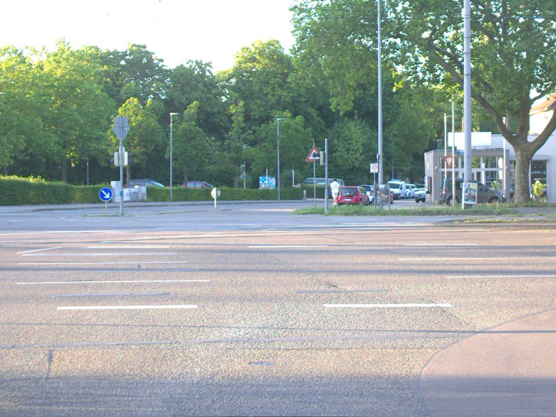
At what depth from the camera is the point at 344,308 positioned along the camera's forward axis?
44.9ft

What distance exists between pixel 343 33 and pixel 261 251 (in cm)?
3438

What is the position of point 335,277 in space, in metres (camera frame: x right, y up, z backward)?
(0.82, -0.98, -16.99)

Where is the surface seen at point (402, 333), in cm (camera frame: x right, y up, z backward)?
(123, -122, -1178)

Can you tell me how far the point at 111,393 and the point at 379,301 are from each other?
6.55 m

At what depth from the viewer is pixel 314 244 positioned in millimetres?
22905

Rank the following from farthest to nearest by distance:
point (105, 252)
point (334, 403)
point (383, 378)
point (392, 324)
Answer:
point (105, 252) > point (392, 324) > point (383, 378) > point (334, 403)

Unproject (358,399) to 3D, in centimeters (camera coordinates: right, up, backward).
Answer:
(55, -131, -823)

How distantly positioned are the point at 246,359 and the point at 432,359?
161 centimetres

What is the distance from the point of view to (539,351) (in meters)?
10.7

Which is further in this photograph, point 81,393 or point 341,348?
point 341,348

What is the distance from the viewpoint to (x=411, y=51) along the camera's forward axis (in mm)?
53937

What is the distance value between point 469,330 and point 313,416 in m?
4.73

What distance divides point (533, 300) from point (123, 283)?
18.0 feet

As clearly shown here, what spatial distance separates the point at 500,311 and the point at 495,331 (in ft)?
4.83

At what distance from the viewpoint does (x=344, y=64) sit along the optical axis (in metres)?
57.2

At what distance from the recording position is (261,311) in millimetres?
13339

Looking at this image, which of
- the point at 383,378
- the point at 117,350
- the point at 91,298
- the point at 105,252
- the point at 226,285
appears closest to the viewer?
the point at 383,378

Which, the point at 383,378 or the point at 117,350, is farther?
the point at 117,350

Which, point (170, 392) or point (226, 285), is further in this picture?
point (226, 285)

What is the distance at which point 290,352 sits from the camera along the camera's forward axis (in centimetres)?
1048

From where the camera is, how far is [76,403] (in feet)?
26.2

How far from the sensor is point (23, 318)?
12474 mm
